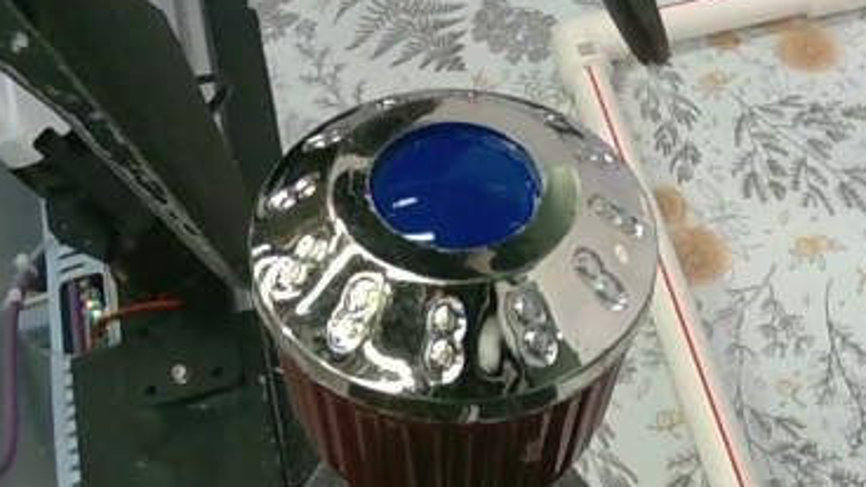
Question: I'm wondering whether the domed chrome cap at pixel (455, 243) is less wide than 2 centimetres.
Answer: no

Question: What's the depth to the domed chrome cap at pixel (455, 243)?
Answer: 8 centimetres

